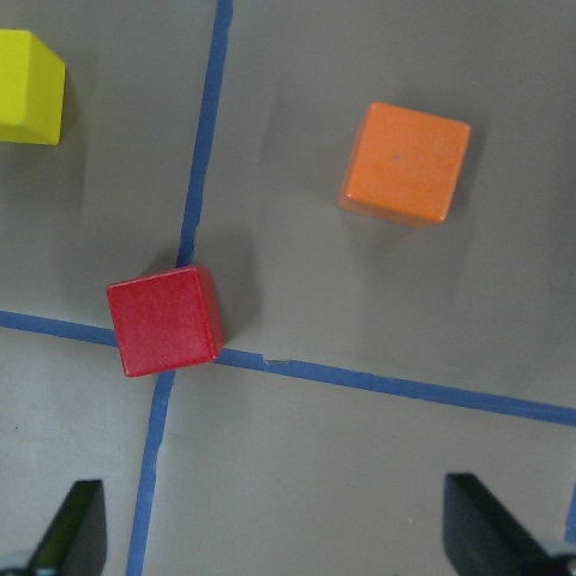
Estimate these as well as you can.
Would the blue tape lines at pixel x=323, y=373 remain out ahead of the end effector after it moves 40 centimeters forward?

no

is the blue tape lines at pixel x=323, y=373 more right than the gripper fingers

yes

